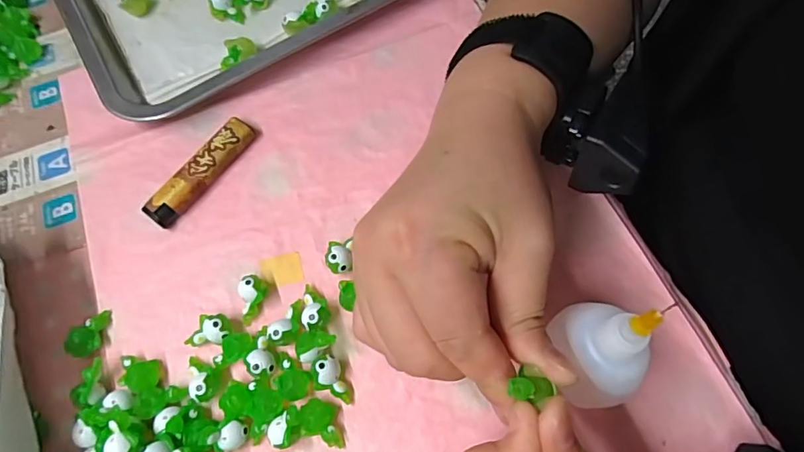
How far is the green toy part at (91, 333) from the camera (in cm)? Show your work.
Endpoints: (64, 348), (112, 320)
Physical span ~ 3.0 cm
Span in pixels = sqrt((112 - 64)**2 + (348 - 320)**2) = 56 px
Focal length ~ 500 px
Depth = focal length * physical span / span in pixels = 500 * 3.0 / 56 = 26.8 cm
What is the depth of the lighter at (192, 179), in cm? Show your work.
Endpoints: (152, 220), (248, 124)
Physical span ~ 8.3 cm
Span in pixels = sqrt((248 - 152)**2 + (220 - 124)**2) = 136 px
Depth = focal length * physical span / span in pixels = 500 * 8.3 / 136 = 30.5 cm
